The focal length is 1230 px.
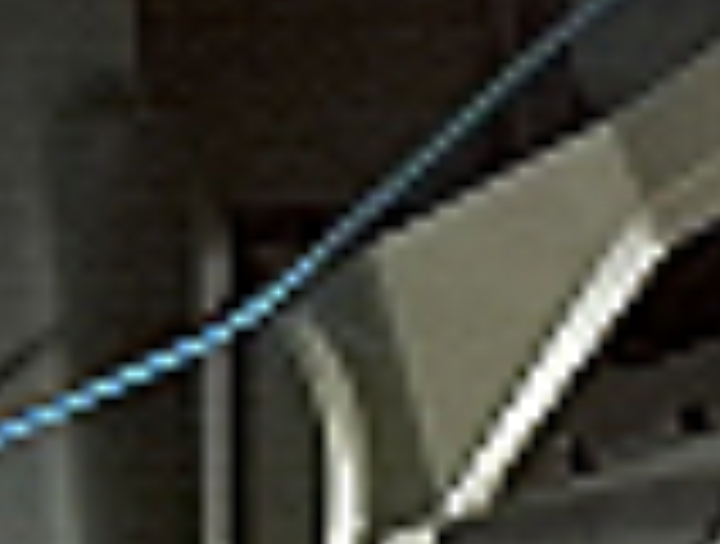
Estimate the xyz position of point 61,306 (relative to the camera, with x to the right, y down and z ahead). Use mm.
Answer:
(-91, 10, 368)

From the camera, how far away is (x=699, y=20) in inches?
21.99

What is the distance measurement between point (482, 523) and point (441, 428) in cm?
3.5

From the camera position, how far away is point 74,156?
0.375 meters

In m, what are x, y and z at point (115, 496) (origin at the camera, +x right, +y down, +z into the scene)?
(-0.074, 0.068, 0.366)

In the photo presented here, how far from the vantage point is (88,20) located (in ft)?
1.255

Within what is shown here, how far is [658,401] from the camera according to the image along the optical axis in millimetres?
312

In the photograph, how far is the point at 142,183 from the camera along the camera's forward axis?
0.380m

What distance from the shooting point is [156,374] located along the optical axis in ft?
1.220

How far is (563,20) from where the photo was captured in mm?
514

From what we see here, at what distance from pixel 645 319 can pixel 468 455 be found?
0.231ft

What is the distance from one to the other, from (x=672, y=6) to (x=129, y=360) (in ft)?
0.976

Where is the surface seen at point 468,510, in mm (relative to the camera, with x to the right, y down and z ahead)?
(30, 68, 355)

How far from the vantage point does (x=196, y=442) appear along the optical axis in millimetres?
373

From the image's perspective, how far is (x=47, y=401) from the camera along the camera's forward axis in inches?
14.32

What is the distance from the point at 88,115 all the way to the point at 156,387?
0.087 metres
